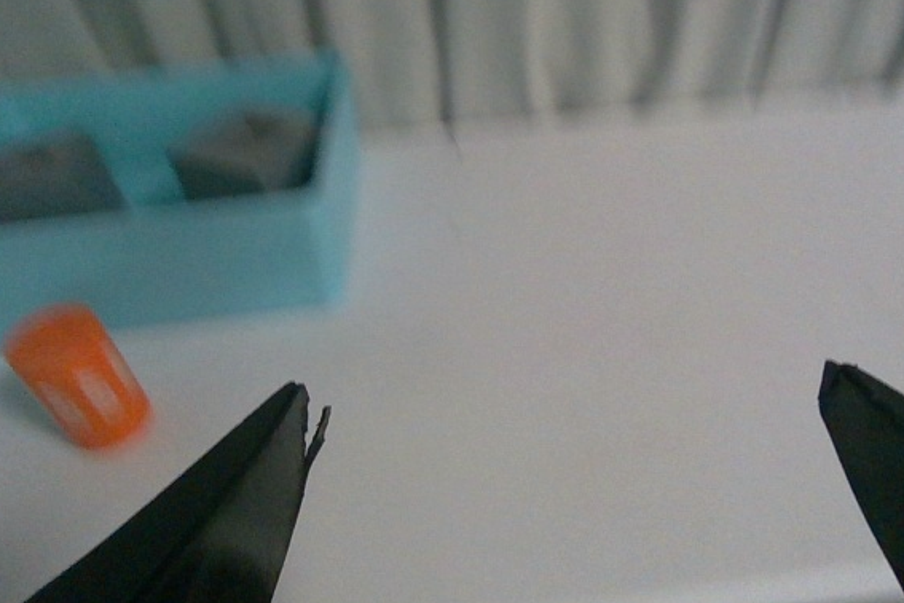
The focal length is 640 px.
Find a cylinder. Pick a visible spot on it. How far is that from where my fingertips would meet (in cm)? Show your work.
Where the fingertips would meet: pixel (539, 388), depth: about 10.0 cm
Cylinder: pixel (78, 375), depth: about 33.8 cm
Ahead = object depth - fingertip depth = 33.8 - 10.0 = 23.8 cm
Right of the fingertips: about -22.8 cm
Down from the fingertips: about 4.7 cm
Straight-line distance = sqrt(ahead^2 + right^2 + down^2) = sqrt(23.8^2 + (-22.8)^2 + 4.7^2) = 33.3 cm
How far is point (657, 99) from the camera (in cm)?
66.0
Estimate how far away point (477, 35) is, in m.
0.588
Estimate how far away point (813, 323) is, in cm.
44.7
